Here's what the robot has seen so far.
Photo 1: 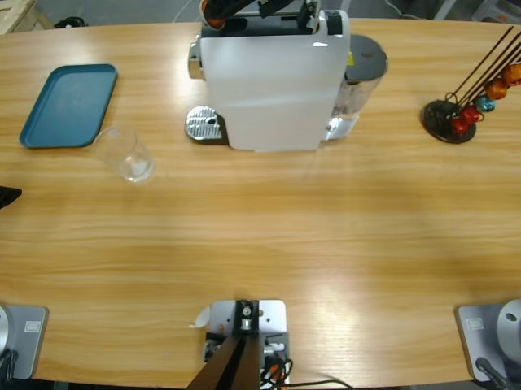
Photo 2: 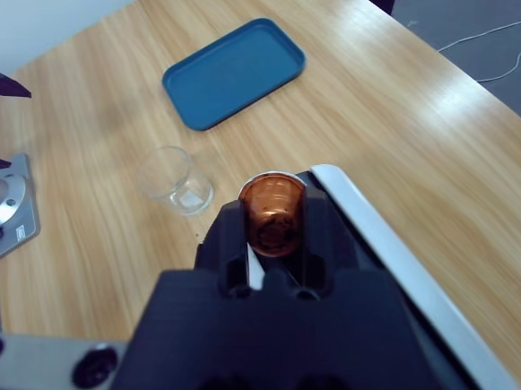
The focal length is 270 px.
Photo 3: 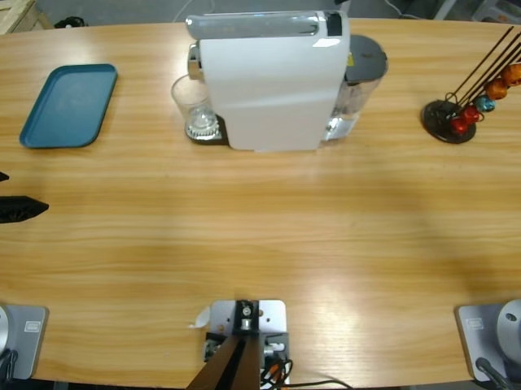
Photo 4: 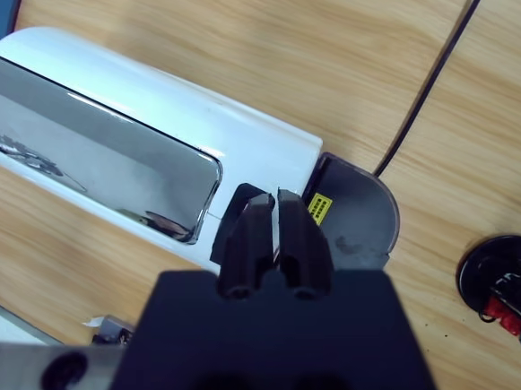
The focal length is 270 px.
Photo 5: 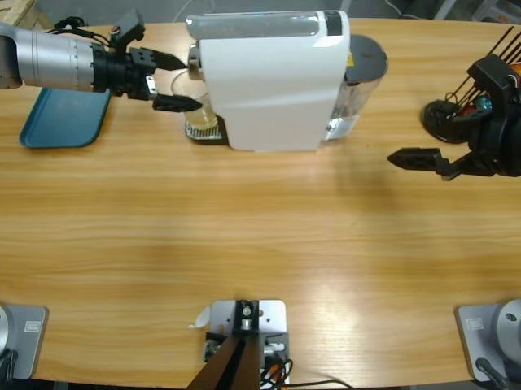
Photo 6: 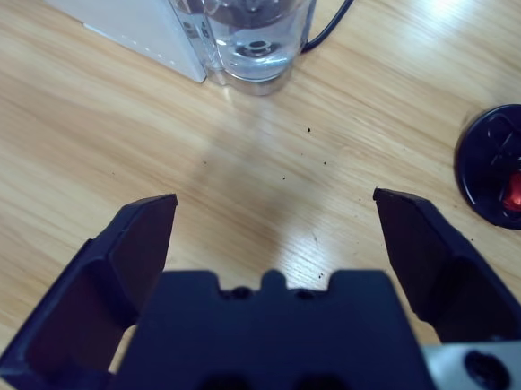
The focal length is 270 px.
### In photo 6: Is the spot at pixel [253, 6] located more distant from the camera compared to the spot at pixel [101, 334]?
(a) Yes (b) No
(a) Yes

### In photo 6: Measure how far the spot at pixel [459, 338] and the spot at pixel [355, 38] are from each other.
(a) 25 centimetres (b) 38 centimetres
(a) 25 centimetres

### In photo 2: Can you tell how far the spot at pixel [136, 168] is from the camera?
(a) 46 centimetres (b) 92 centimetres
(a) 46 centimetres

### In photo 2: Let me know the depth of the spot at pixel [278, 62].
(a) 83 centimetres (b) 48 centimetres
(b) 48 centimetres

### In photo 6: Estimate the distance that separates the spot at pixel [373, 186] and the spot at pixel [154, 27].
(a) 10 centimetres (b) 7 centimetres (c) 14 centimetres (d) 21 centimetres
(d) 21 centimetres

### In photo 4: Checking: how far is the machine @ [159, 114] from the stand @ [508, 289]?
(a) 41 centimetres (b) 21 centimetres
(a) 41 centimetres

